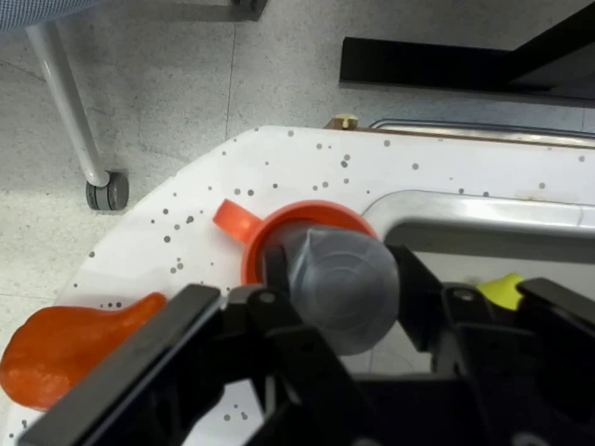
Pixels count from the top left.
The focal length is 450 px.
Tell me how far into the scene pixel (457,230) sits, measured from the camera. Report lengths in centimeters. -> 27.1
Tell me the distance from the camera to pixel (156,122). Report lengths in centimeters. -> 75.4
20 centimetres: is pixel (125,395) farther than that from the camera? Answer yes or no. -> no
Depth of pixel (104,135) from the viewer? Report lengths in centimeters. -> 74.6
distance from camera to pixel (449,329)? Report lengths in centimeters. -> 11.0
At what distance from the camera does pixel (236,66) appear? Report lengths in centimeters. -> 76.3
What is the true 3D distance from pixel (125,395) to pixel (449,329)? Report lengths in centimeters. -> 7.3
